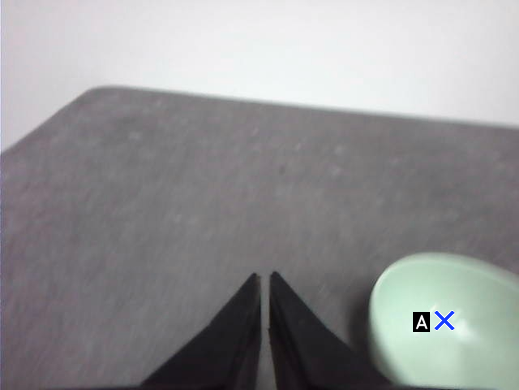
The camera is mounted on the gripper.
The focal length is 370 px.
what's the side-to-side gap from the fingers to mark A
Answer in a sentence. Taken left-right from the claw, mark A is located 134 mm to the right.
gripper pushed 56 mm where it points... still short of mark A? Yes
